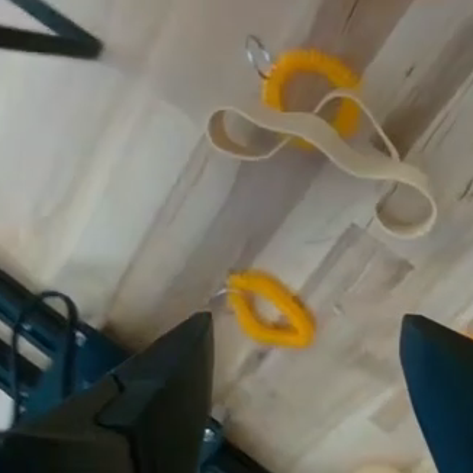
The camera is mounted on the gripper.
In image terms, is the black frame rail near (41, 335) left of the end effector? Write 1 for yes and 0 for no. 1
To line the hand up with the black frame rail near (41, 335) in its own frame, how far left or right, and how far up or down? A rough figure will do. left: 0.17 m; down: 0.11 m
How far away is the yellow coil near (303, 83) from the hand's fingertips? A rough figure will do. 0.18 m
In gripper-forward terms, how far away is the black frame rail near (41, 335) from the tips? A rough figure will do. 0.20 m
